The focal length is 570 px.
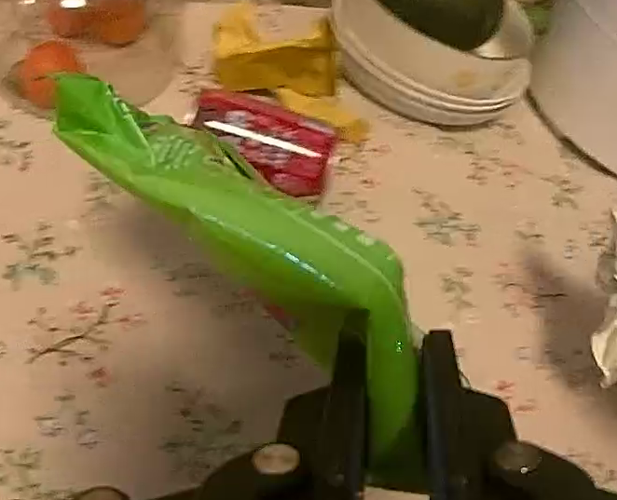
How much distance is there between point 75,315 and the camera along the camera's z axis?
0.260m

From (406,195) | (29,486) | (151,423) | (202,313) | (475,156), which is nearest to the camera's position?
(29,486)

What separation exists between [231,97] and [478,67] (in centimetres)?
18.2

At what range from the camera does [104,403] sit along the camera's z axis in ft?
0.786

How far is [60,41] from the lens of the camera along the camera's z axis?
0.314m

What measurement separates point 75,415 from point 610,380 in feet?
0.887

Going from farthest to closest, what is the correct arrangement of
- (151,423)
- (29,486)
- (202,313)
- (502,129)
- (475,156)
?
(502,129)
(475,156)
(202,313)
(151,423)
(29,486)

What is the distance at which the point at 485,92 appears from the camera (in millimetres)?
401

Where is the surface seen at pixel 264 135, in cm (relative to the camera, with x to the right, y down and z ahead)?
(-2.5, -6.2, 30.6)

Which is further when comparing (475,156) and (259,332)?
(475,156)

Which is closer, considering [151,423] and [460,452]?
[460,452]

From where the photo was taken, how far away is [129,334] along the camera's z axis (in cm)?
26.4

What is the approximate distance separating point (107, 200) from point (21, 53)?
0.113 m

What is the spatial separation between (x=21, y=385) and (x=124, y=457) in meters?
0.057

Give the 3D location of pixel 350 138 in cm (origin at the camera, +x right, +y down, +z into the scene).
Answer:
(2.8, -7.6, 38.2)

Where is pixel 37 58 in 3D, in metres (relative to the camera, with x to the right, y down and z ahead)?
(-0.172, -0.113, 0.313)

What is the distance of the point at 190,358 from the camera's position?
0.872 ft

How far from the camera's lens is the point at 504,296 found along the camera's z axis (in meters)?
0.346

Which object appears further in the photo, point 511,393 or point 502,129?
point 502,129

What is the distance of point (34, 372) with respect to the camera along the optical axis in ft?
0.777

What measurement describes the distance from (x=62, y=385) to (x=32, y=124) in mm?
167

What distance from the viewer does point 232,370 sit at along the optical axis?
0.883ft

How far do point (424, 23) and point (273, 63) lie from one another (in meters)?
0.115
